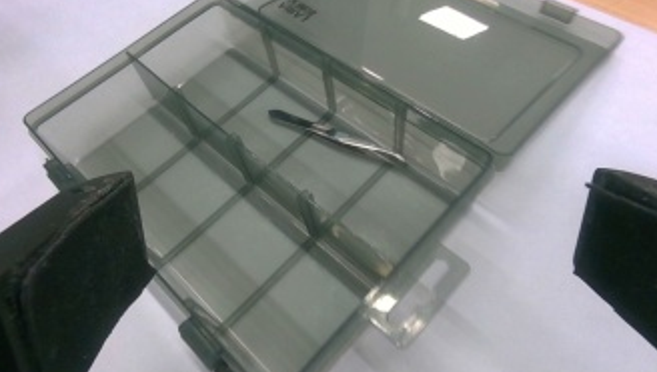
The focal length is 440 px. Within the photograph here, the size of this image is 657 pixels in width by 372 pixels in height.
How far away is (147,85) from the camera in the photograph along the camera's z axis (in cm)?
25.9

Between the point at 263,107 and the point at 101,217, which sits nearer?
the point at 101,217

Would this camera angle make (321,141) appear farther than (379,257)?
Yes

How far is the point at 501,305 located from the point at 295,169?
12.3 cm

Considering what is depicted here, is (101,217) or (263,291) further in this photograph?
(263,291)

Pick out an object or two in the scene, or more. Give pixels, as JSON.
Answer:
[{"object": "smoky transparent compartment box", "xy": [83, 107]}]

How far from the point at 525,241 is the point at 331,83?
0.418 feet

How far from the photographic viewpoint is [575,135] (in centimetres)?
23.2

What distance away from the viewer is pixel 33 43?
327mm

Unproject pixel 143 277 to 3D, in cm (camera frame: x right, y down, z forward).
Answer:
(-3.9, 1.9, 9.1)

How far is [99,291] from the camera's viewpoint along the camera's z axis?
0.07 m

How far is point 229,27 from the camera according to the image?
27.6 centimetres

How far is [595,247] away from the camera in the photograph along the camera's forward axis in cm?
8.5

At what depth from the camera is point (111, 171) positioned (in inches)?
9.91

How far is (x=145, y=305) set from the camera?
20.7 centimetres

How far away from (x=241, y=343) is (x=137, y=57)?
0.17m

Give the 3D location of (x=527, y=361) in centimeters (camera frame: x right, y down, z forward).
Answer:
(8.2, 7.2, 17.7)

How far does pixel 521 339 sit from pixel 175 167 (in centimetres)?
19.7
